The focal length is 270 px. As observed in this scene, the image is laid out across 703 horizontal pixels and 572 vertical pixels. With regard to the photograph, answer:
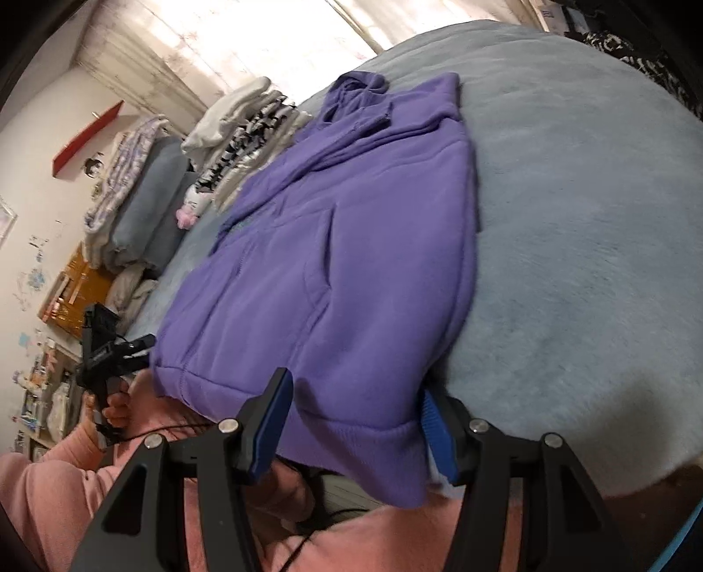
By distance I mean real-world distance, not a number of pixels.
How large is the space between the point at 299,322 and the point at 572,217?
169 mm

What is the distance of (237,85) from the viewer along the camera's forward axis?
109.3 cm

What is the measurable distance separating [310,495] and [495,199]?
2.093 ft

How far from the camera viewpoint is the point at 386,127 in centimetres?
31.6

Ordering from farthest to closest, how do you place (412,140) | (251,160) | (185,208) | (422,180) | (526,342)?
1. (185,208)
2. (251,160)
3. (412,140)
4. (422,180)
5. (526,342)

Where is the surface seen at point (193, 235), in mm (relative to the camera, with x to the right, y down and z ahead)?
(-596, -252, 864)

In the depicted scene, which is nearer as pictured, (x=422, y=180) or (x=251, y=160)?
(x=422, y=180)

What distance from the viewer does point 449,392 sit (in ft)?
0.34

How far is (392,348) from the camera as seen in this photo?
0.11 metres

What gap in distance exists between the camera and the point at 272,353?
0.509 ft

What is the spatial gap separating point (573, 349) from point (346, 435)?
0.10 meters

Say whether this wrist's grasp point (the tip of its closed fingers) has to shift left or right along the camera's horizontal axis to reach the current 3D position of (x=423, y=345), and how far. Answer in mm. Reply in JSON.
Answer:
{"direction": "right", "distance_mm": 28}

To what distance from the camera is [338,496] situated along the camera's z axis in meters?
0.49

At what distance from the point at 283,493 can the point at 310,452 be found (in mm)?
459

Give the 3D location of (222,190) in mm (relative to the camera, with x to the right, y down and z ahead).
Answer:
(-364, -313, 647)

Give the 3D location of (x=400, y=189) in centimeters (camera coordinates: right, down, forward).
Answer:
(3.7, -8.4, 18.6)

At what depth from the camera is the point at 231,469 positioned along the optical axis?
58 millimetres

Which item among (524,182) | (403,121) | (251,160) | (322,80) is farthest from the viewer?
(322,80)

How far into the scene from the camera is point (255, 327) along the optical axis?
0.586ft

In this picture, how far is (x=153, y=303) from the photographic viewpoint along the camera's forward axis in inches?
29.45

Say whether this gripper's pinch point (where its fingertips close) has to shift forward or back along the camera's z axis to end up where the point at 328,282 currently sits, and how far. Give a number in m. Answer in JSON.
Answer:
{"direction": "forward", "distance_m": 0.032}

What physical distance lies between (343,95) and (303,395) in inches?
25.71

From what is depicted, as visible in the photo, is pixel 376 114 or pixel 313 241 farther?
pixel 376 114

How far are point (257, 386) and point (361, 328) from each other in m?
0.07

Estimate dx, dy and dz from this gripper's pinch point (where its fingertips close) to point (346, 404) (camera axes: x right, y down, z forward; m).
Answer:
(-0.003, 0.005, -0.024)

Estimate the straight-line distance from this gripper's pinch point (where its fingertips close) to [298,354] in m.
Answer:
0.03

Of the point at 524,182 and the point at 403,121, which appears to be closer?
the point at 524,182
